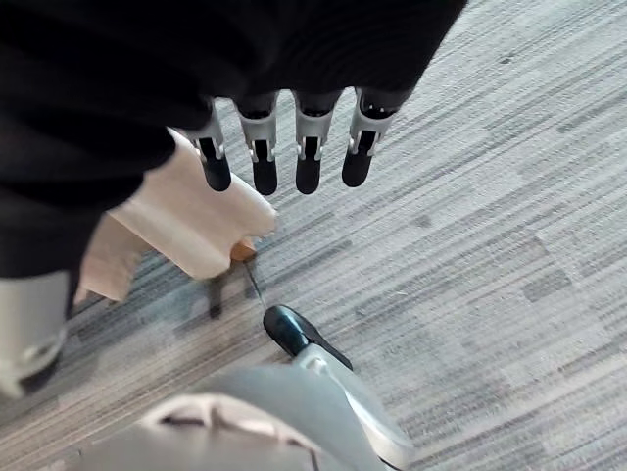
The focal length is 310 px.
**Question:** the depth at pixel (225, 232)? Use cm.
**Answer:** roughly 48.1cm

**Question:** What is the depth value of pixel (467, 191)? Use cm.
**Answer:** roughly 57.3cm

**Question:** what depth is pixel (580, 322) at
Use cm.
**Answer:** roughly 50.7cm

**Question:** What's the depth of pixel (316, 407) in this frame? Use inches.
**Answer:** roughly 9.5in

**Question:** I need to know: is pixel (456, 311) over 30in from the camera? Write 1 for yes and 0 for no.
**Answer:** 0

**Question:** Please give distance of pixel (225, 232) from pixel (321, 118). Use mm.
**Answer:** roughly 364mm

